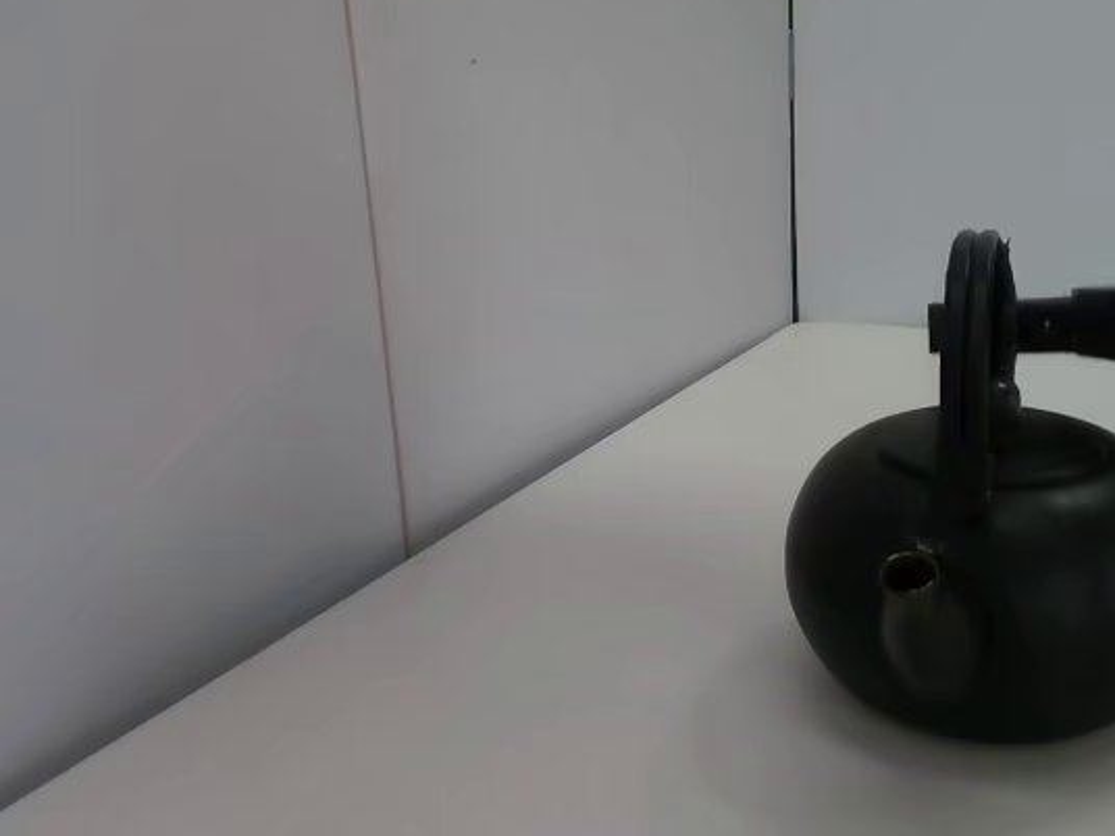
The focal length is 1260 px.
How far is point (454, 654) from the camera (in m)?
0.485
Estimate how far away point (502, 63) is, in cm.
60.9
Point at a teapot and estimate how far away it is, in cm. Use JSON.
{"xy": [995, 560], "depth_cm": 37.3}
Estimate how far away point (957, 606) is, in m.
0.373
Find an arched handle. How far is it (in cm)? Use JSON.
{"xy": [978, 369], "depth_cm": 37.5}
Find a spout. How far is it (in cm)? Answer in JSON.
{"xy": [930, 643], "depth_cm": 37.4}
